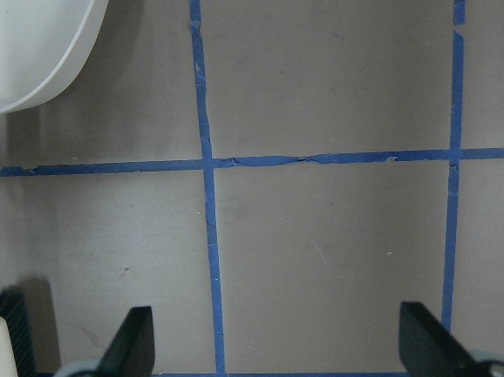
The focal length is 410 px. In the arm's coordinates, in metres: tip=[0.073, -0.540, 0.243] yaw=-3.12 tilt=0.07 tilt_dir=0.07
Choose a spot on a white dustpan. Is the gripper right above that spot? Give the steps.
White dustpan: at (33, 11)
Where the gripper would land: (272, 197)
Gap right in the image ≈ -0.222 m
Gap up in the image ≈ 0.185 m
Image right, in the arm's axes = (cos(yaw), sin(yaw)) = (cos(-3.12), sin(-3.12)) = (-1.000, -0.022)
Image up, in the arm's axes = (-sin(yaw), cos(yaw)) = (0.022, -1.000)
Move = gap right × image right + gap up × image up = -0.222 × (-1.000, -0.022) + 0.185 × (0.022, -1.000) = (0.226, -0.180) m
Target = tip + move = (0.073, -0.540) + (0.226, -0.180) = (0.299, -0.720) m
Distance to move = √(0.226² + (-0.180)²) = 0.289 m
Lined up (within 0.02 m)? 0.289 ≥ 0.02, so no
